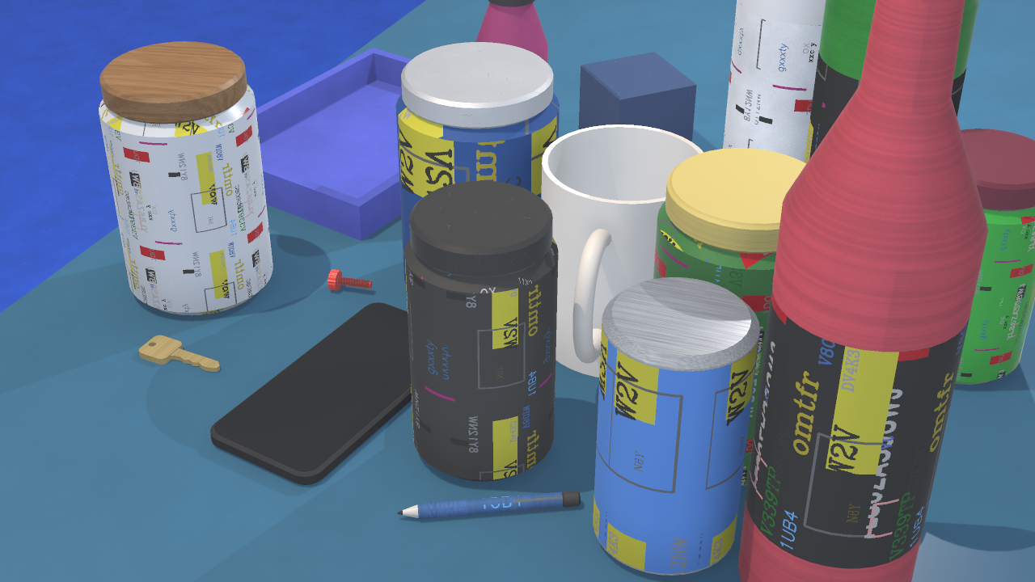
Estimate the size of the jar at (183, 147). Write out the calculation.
Actual span ~ 15.2 cm
Opposite edges: (166, 43), (211, 313)
Apparent span = sqrt((211 - 166)**2 + (313 - 43)**2) = 274 px
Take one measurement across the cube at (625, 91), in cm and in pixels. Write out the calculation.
Actual span ~ 7.9 cm
Opposite edges: (580, 86), (695, 99)
Apparent span = sqrt((695 - 580)**2 + (99 - 86)**2) = 116 px
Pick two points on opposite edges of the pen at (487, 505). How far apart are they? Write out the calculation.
Actual span ~ 8.6 cm
Opposite edges: (397, 513), (580, 498)
Apparent span = sqrt((580 - 397)**2 + (513 - 498)**2) = 184 px
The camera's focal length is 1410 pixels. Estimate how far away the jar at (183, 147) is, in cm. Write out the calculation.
Depth = focal length * actual span / apparent span = 1410 * 15.2 / 274 = 78.2 cm
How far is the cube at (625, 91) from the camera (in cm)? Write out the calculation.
Depth = focal length * actual span / apparent span = 1410 * 7.9 / 116 = 96.0 cm
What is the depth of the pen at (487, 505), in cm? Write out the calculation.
Depth = focal length * actual span / apparent span = 1410 * 8.6 / 184 = 65.9 cm
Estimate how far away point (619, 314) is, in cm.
59.0
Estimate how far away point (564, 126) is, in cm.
100.4
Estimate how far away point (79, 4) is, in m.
2.893
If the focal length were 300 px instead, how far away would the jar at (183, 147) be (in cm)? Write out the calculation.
Depth = focal length * actual span / apparent span = 300 * 15.2 / 274 = 16.6 cm
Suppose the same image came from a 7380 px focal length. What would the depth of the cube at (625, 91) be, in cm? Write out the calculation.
Depth = focal length * actual span / apparent span = 7380 * 7.9 / 116 = 502.6 cm
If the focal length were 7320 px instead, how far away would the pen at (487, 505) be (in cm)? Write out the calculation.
Depth = focal length * actual span / apparent span = 7320 * 8.6 / 184 = 342.1 cm
